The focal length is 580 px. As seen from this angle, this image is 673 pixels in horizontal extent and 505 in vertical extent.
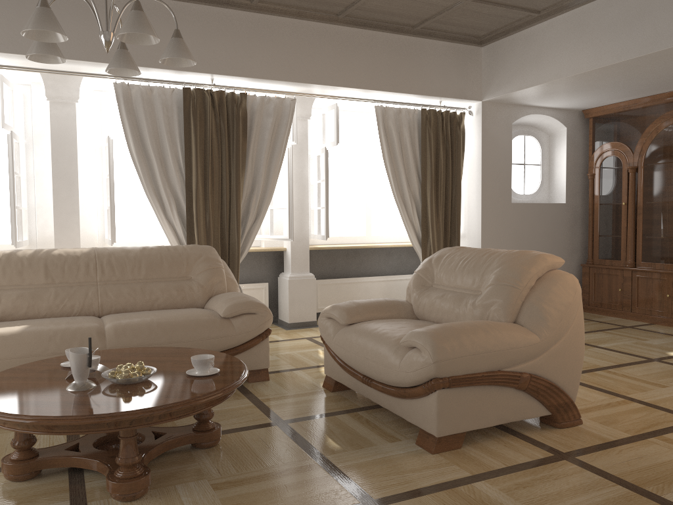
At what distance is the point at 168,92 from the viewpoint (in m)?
4.88

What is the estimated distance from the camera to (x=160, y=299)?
4.08 meters

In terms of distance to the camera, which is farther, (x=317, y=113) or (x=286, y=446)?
(x=317, y=113)

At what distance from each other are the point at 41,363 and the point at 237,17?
3327 millimetres

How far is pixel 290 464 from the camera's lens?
8.46ft

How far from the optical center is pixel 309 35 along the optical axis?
17.1 feet

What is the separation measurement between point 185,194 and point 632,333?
14.0ft

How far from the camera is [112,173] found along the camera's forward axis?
16.0 feet

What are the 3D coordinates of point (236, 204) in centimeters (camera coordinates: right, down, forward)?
(-87, -41, 506)

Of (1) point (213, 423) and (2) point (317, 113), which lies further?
(2) point (317, 113)

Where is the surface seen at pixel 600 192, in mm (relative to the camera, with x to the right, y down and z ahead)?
(2947, -672, 6509)

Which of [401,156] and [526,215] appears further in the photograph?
[526,215]

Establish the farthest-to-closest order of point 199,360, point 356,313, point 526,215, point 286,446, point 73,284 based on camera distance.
point 526,215 > point 73,284 > point 356,313 > point 286,446 > point 199,360

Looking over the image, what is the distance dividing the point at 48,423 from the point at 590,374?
134 inches

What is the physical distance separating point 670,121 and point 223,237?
14.7 feet

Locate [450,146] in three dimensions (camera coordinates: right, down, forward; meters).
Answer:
(1.19, -1.10, 6.06)

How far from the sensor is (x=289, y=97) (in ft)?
18.6

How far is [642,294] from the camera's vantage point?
6034 millimetres

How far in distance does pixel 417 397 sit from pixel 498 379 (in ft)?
1.30

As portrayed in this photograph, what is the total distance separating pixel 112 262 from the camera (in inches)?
160

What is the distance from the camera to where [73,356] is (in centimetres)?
238

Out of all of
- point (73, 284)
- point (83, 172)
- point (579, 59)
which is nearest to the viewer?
point (73, 284)

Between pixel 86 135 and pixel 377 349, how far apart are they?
3.68 m
